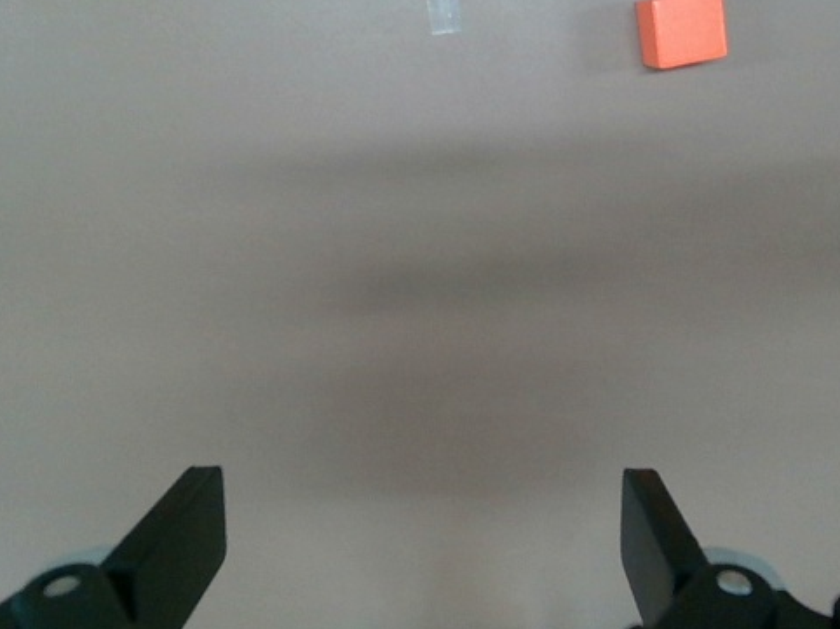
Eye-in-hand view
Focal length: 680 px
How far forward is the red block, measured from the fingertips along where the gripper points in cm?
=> 33.5 centimeters.
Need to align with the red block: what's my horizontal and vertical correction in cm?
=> Right by 16.5 centimeters; up by 18.2 centimeters.
